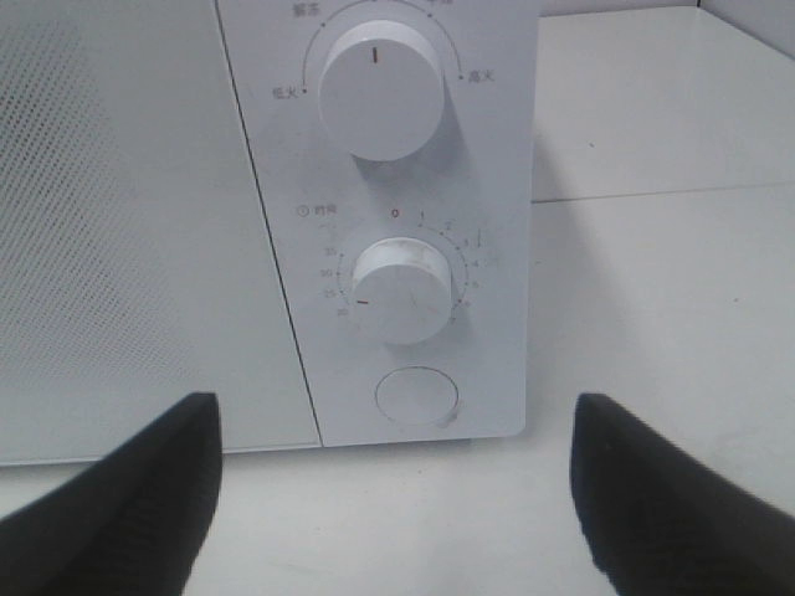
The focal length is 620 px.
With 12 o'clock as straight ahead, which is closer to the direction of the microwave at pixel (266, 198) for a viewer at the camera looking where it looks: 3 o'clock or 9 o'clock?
9 o'clock.
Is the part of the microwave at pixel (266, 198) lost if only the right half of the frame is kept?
Yes.
